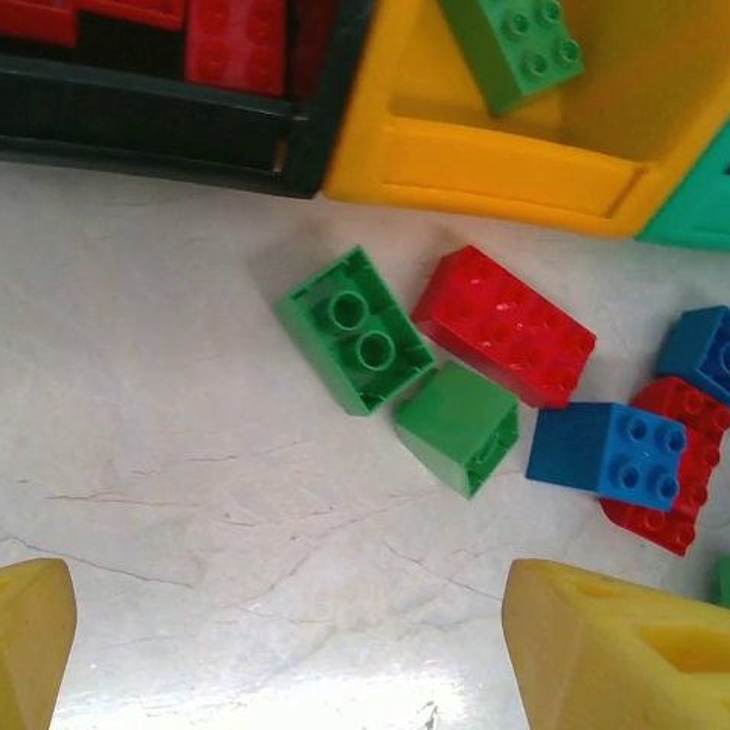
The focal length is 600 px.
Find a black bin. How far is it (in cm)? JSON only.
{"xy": [111, 114], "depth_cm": 16.2}
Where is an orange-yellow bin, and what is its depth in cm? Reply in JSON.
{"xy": [537, 160], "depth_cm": 19.1}
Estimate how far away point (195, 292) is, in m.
0.206
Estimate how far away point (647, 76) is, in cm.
20.4
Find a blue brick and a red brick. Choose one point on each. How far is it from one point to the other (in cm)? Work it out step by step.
Blue brick: at (610, 453), depth ≈ 20.0 cm
Red brick: at (504, 324), depth ≈ 21.1 cm
Difference across the image ≈ 5.5 cm
Depth difference = 21.1 - 20.0 = 1.1 cm
Total distance = sqrt(difference across the image^2 + depth difference^2) = sqrt(5.5^2 + 1.1^2) = 5.6 cm
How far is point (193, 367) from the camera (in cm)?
20.4
